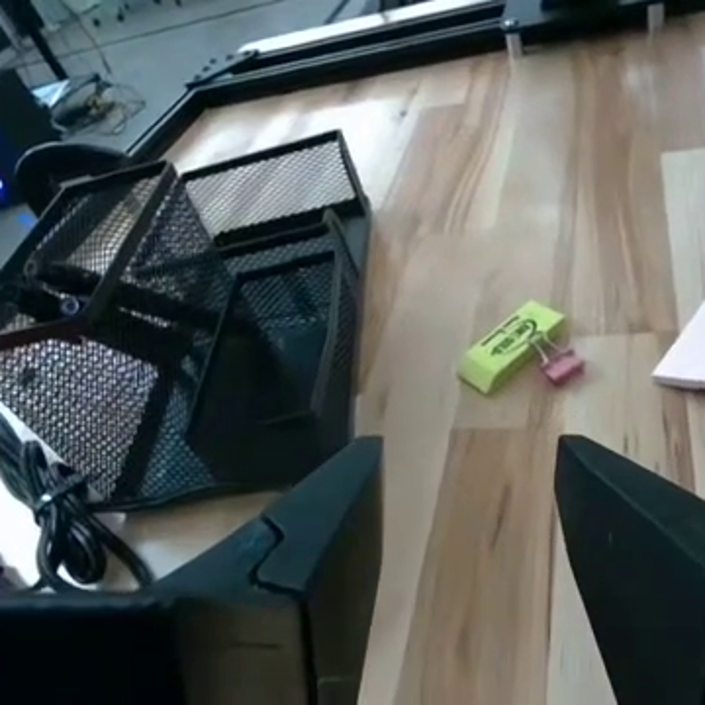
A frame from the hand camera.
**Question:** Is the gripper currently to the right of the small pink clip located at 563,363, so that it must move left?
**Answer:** no

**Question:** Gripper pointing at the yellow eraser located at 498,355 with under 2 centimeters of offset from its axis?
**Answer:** no

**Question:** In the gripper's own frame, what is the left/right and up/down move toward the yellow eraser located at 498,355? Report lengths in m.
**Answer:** The in-plane displacement from the gripper axis to the yellow eraser located at 498,355 amounts to 0.022 meters to the right and 0.035 meters down.

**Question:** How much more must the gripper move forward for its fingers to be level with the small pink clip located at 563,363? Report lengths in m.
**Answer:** About 0.146 meters along the axis.

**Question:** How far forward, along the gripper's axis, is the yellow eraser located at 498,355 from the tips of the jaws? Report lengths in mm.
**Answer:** Roughly 156 millimeters.

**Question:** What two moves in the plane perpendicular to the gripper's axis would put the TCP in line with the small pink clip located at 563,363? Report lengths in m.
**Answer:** Go 0.047 meters to the right and 0.035 meters down.

